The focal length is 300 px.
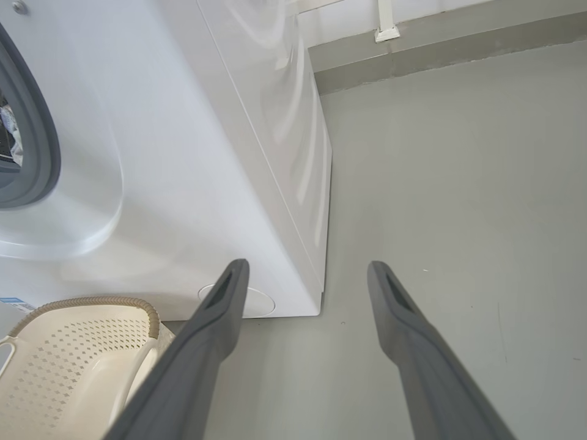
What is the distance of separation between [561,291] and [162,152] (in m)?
0.470

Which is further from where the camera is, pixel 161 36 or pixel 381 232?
pixel 381 232

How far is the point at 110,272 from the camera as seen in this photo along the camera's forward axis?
38.5cm

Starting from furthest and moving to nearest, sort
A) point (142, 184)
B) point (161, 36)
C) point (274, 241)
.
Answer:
point (274, 241) > point (142, 184) > point (161, 36)

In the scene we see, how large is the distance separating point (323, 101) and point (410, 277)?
599 mm

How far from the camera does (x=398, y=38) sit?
0.806 metres

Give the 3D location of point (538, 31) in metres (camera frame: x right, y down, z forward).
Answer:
(0.586, -0.452, 0.677)

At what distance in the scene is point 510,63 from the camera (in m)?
0.695

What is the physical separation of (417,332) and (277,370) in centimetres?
38.1

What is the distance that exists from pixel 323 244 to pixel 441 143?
0.336 m

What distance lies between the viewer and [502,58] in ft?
2.340

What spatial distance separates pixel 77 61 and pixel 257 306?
32.4cm

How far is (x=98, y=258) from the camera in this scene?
0.361 metres

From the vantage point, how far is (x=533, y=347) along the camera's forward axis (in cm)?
32.8

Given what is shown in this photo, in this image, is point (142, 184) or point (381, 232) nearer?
point (142, 184)

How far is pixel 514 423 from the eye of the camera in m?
0.289

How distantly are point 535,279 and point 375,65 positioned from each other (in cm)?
64.2

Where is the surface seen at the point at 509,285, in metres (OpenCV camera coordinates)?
(0.283, 0.085, 0.381)

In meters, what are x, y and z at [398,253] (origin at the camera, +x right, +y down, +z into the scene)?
(0.166, 0.052, 0.464)

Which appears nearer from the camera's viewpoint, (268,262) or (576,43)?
(268,262)

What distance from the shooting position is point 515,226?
430mm

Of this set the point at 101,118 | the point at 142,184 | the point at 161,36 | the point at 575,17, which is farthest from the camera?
the point at 575,17

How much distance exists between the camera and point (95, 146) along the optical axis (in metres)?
0.252
